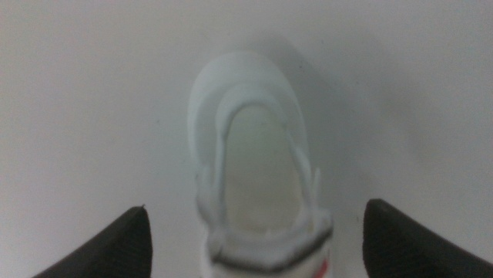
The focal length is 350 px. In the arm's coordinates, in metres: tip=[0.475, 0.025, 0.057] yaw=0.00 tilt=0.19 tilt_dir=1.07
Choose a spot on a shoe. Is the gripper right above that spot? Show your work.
Shoe: at (254, 170)
Spot straight below the gripper: (247, 178)
Error right in the picture ≈ 0.004 m
Error up in the picture ≈ 0.003 m
Picture right, in the arm's axes = (cos(yaw), sin(yaw)) = (cos(0.00), sin(0.00)) = (1.000, 0.000)
Picture up, in the arm's axes = (-sin(yaw), cos(yaw)) = (0.000, 1.000)
Move = error right · picture right + error up · picture up = 0.004 · (1.000, 0.000) + 0.003 · (0.000, 1.000) = (0.004, 0.003) m
New position = tip + move = (0.475, 0.025) + (0.004, 0.003) = (0.479, 0.028) m
Distance to move = √(0.004² + 0.003²) = 0.005 m
Lined up (within 0.02 m)? 0.005 < 0.02, so yes
